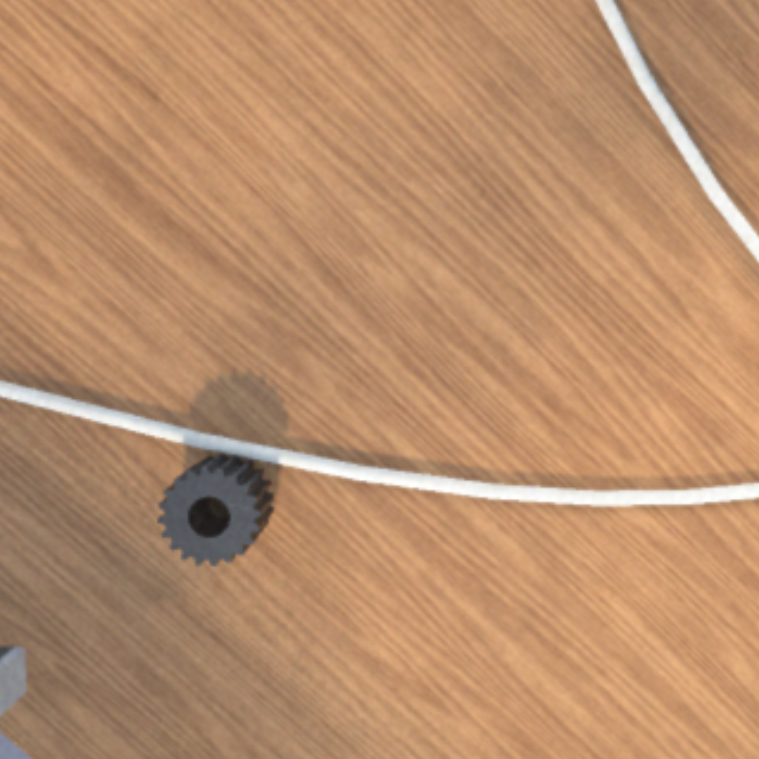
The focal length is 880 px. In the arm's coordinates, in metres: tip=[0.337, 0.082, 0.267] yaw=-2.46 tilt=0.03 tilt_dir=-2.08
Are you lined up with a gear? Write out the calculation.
Gear: at (203, 522)
Going straight down, the gripper lands at: (458, 423)
Gap right in the image ≈ -0.083 m
Gap up in the image ≈ -0.032 m
Image right, in the arm's axes = (cos(yaw), sin(yaw)) = (cos(-2.46), sin(-2.46)) = (-0.777, -0.630)
Image up, in the arm's axes = (-sin(yaw), cos(yaw)) = (0.630, -0.777)
Move = gap right · image right + gap up · image up = -0.083 · (-0.777, -0.630) + (-0.032) · (0.630, -0.777) = (0.044, 0.077) m
Goal = tip + move = (0.337, 0.082) + (0.044, 0.077) = (0.381, 0.159) m
Distance to move = √(0.044² + 0.077²) = 0.089 m
Lined up (within 0.02 m)? 0.089 ≥ 0.02, so no
